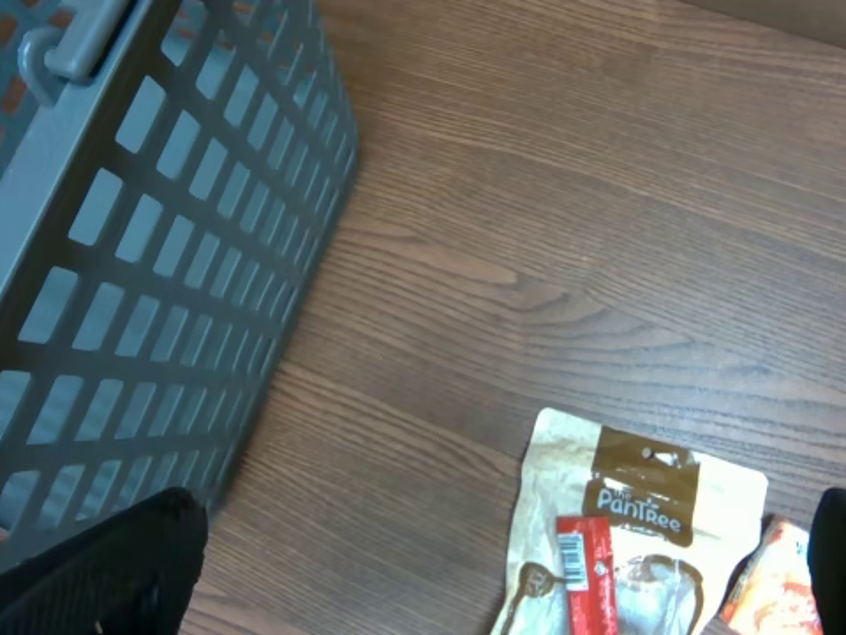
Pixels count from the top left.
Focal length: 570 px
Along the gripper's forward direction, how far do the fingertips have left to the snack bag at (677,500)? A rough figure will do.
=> About 210 mm.
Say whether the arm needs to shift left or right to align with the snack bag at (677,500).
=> Right.
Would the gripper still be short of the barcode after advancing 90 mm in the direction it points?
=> Yes.
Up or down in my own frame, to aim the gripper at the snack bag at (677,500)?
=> Down.
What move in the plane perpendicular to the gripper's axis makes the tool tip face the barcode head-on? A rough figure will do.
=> 47 mm right, 211 mm down.
